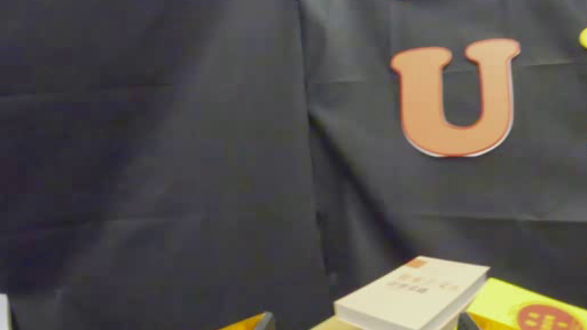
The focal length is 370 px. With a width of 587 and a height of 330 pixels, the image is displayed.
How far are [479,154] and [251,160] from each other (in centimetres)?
59.4

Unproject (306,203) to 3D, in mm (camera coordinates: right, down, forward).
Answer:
(37, 130, 1090)

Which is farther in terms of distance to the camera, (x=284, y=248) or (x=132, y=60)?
(x=284, y=248)

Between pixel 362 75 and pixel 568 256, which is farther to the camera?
pixel 362 75

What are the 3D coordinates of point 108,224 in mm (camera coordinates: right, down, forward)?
(-475, 168, 836)

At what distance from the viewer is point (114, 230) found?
2.761 feet

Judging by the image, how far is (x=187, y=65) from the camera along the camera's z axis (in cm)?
91.8

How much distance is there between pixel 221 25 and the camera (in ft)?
3.136

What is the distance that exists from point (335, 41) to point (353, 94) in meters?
0.190

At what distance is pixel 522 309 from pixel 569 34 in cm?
67.4

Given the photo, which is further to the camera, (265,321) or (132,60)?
(132,60)

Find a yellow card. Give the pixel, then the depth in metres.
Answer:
[550, 322], 0.423 metres

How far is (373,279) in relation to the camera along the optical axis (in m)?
1.049

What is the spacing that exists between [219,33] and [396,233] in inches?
31.49

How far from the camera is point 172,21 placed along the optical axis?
0.883 meters

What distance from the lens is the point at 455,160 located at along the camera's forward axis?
847 mm

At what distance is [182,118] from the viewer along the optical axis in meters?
0.923

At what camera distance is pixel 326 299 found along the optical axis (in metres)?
1.112
